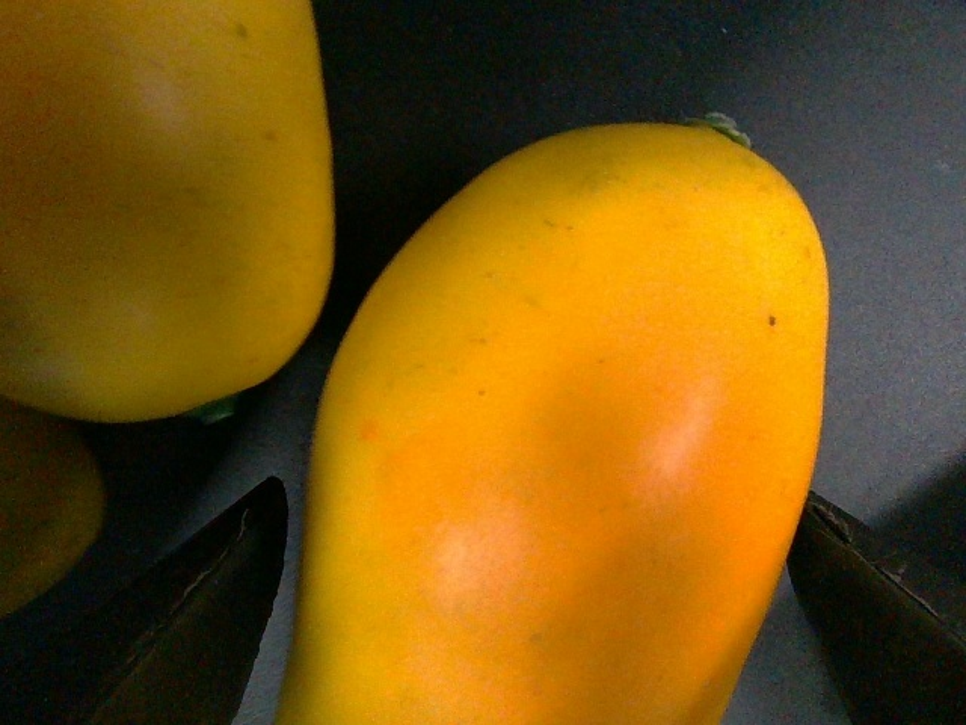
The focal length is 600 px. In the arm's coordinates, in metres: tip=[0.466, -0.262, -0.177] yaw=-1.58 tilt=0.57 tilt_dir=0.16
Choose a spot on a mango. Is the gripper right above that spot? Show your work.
Mango: pixel (574, 438)
Going straight down, the gripper lands at: (531, 504)
Error right in the picture ≈ 0.005 m
Error up in the picture ≈ 0.014 m
Picture right, in the arm's axes = (cos(yaw), sin(yaw)) = (cos(-1.58), sin(-1.58)) = (-0.009, -1.000)
Picture up, in the arm's axes = (-sin(yaw), cos(yaw)) = (1.000, -0.009)
Move = error right · picture right + error up · picture up = 0.005 · (-0.009, -1.000) + 0.014 · (1.000, -0.009) = (0.014, -0.005) m
New position = tip + move = (0.466, -0.262) + (0.014, -0.005) = (0.480, -0.267) m
Length of the move = √(0.014² + (-0.005)²) = 0.015 m
Lined up (within 0.02 m)? 0.015 < 0.02, so yes
